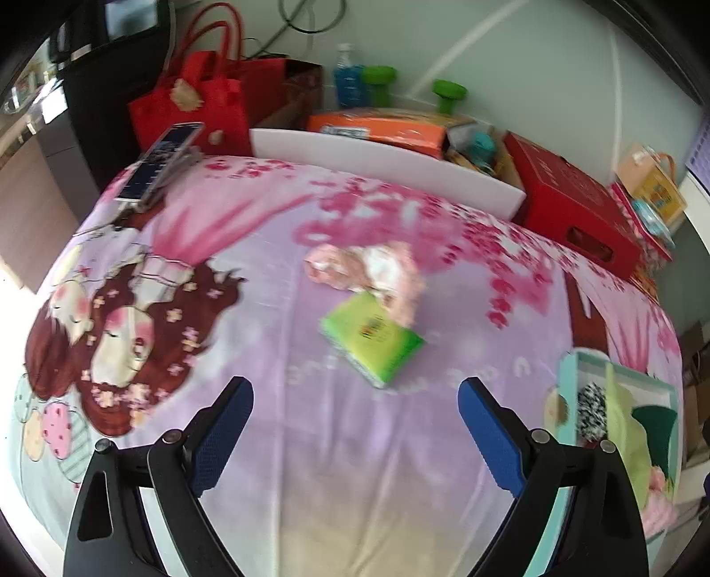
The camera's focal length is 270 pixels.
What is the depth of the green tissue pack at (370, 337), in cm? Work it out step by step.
Actual size ~ 6.5 cm
Edge pixels: (336, 307), (402, 366)
Apparent size = sqrt((402 - 336)**2 + (366 - 307)**2) = 89 px
Distance = focal length * actual size / apparent size = 270 * 6.5 / 89 = 19.7 cm
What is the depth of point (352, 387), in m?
0.194
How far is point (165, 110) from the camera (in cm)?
30.7
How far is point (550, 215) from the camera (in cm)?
35.2
